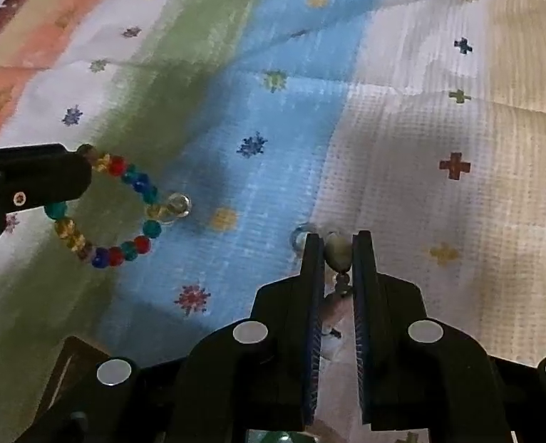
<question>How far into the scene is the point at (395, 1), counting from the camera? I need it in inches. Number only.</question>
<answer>13.6</answer>
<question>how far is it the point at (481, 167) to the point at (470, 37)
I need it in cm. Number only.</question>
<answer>12.6</answer>
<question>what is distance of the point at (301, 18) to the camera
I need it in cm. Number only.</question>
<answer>36.2</answer>
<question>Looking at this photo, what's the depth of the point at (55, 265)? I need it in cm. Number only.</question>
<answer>29.7</answer>
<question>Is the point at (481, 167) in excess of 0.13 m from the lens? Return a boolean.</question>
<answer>true</answer>
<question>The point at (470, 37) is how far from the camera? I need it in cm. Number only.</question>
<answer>30.4</answer>
